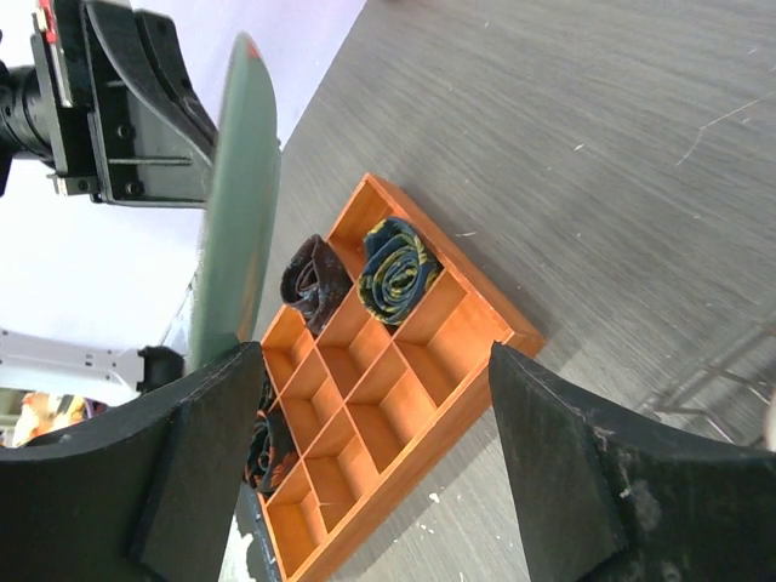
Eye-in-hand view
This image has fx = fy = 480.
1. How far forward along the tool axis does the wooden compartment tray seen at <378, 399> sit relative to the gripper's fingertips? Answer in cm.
Roughly 14.5 centimeters
